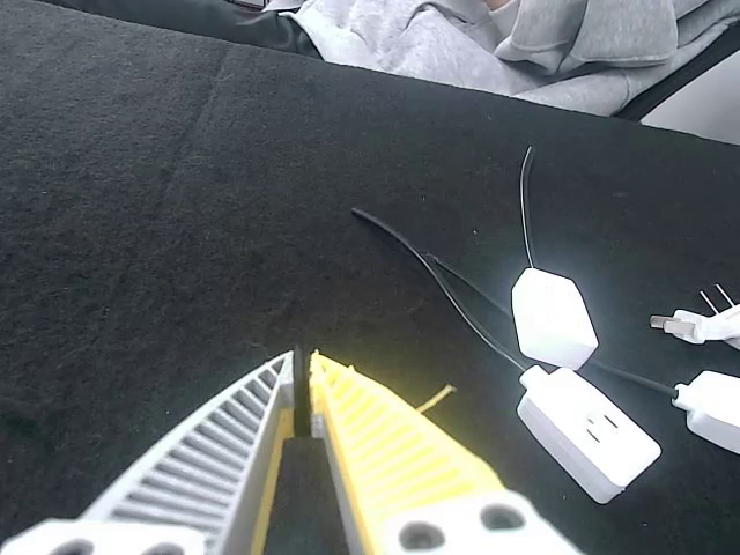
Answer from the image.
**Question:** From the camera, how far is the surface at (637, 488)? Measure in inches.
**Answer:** 8.4 inches.

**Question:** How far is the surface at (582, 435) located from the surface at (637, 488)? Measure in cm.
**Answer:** It's about 3.8 centimetres.

